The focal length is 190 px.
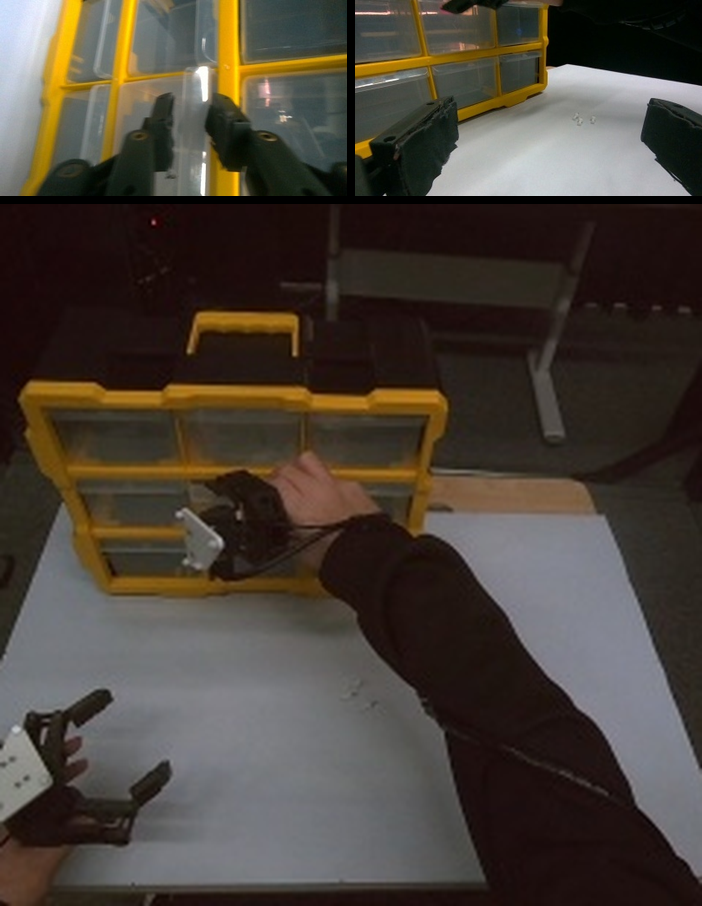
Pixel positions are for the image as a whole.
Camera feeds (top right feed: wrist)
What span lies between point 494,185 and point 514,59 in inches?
9.31

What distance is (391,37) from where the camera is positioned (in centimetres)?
23.6

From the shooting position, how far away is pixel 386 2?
223mm

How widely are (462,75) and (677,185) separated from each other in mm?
325

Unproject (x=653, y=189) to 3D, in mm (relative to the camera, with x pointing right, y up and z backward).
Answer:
(135, -99, -200)

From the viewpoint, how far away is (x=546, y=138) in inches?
11.32

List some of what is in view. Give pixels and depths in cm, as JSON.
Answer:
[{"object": "organizer", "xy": [479, 58], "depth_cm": 32.0}]

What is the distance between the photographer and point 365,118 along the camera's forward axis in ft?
0.788

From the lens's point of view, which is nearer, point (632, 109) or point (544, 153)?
point (544, 153)

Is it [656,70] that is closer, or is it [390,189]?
[390,189]

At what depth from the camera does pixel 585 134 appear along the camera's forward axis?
297 millimetres

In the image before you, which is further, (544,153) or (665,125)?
(544,153)

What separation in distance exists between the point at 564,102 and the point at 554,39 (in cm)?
47.6

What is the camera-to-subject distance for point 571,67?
709 millimetres

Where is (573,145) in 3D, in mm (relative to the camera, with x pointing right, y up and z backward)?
(64, -69, -269)

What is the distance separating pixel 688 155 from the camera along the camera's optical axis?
2.74 inches

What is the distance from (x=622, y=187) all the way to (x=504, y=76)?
0.270 m

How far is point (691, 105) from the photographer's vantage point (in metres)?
0.389
